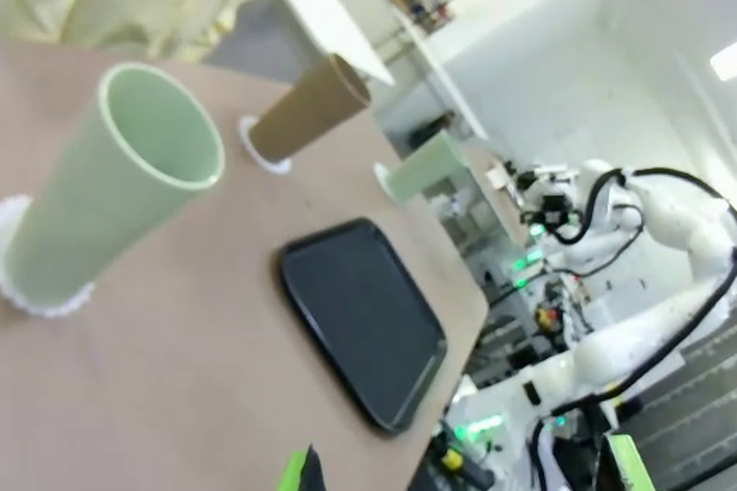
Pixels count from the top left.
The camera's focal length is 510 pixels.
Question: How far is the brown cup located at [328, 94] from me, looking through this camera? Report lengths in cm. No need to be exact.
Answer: approx. 59 cm

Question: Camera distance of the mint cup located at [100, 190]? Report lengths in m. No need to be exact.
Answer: approx. 0.22 m

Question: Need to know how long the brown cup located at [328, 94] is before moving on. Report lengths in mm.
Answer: approx. 168 mm

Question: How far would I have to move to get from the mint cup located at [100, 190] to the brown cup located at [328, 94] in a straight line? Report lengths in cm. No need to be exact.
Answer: approx. 41 cm

